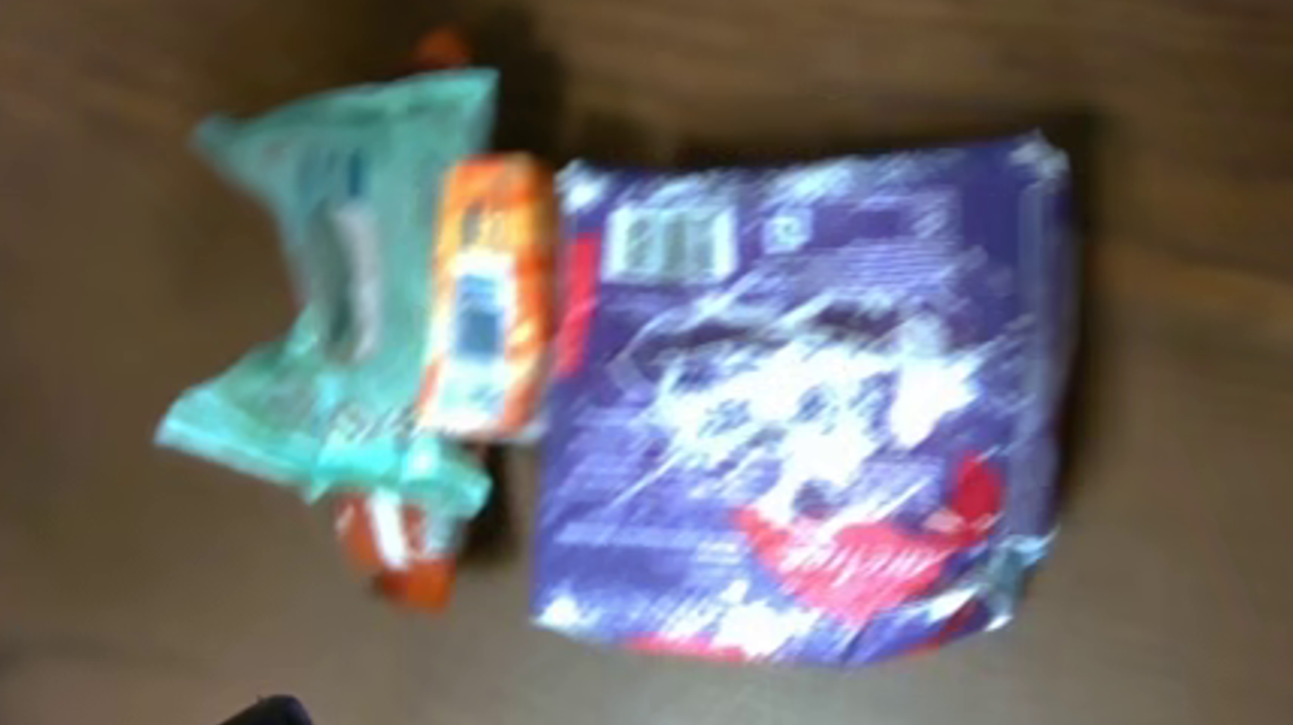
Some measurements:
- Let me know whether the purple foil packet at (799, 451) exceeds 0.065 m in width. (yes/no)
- yes
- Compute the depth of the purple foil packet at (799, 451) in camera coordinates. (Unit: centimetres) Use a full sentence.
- In this image, the depth of the purple foil packet at (799, 451) is roughly 21.6 cm.
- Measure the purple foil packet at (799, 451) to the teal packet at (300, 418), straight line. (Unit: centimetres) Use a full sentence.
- A string stretched from the purple foil packet at (799, 451) to the teal packet at (300, 418) would measure 14.1 cm.
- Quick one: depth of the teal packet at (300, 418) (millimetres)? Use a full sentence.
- The depth of the teal packet at (300, 418) is 262 mm.
